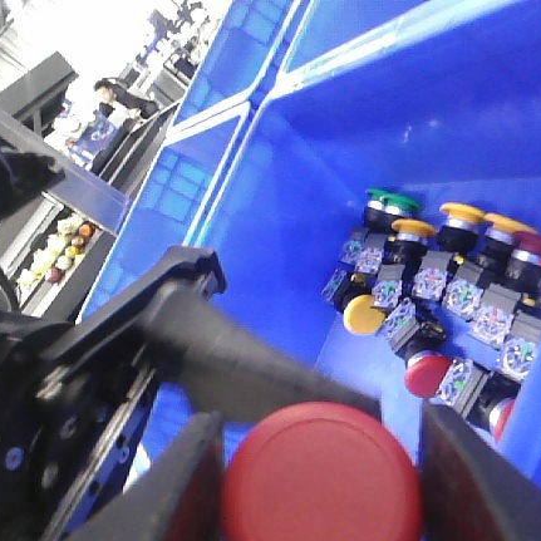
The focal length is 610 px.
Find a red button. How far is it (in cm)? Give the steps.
Location: (320, 503)
Endpoints: (222, 502), (419, 502)
Apparent size = 419 - 222 = 197 px
Actual size ≈ 3.2 cm
Depth = focal length · actual size / apparent size = 610 · 3.2 / 197 = 9.9 cm
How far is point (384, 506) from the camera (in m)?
0.098
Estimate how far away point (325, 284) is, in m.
0.611
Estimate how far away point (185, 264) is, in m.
0.211
